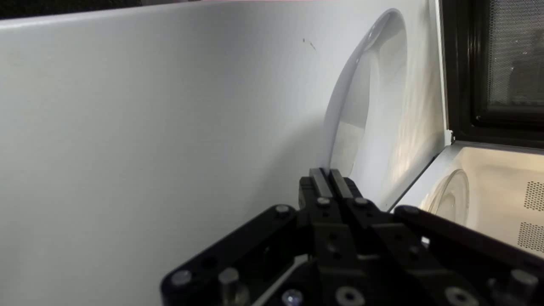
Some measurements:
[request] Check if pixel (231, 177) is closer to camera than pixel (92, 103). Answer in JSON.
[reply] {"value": false}
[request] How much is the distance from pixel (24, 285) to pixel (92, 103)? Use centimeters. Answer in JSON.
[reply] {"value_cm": 9.4}
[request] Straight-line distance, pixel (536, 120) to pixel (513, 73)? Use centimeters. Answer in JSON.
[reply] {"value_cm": 9.3}
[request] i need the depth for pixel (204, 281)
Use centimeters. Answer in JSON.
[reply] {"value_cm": 8.3}
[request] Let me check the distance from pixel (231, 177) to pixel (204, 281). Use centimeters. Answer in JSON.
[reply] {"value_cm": 13.8}
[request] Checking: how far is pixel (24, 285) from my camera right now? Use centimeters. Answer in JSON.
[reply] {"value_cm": 14.0}
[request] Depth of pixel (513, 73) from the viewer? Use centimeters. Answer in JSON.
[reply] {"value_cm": 46.1}
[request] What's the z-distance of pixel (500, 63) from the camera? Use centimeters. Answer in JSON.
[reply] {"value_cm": 46.0}
